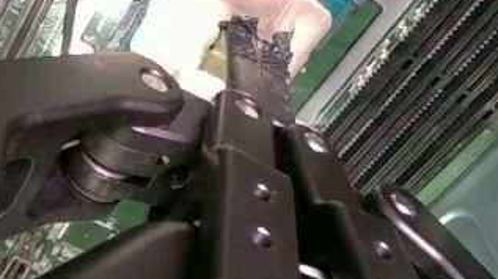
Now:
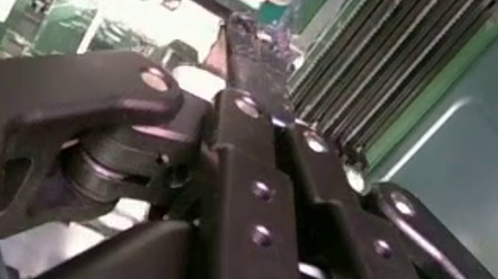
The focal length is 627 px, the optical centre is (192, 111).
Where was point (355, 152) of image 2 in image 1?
hidden
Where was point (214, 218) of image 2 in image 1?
on the gripper
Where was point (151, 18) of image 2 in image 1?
hidden
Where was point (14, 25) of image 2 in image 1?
out of view
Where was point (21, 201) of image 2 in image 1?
on the gripper
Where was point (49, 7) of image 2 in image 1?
out of view
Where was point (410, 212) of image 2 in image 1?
on the gripper
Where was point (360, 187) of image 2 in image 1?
out of view
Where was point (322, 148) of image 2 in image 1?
on the gripper
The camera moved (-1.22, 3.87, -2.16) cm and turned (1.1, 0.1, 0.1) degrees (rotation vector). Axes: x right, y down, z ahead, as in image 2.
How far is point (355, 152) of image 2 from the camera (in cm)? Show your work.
Match in image 1: hidden, so can't triangulate
Depth by eye: about 22.9 cm
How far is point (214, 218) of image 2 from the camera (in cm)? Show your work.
Match in image 1: it moves with the camera, so can't triangulate
Depth by eye: about 8.3 cm
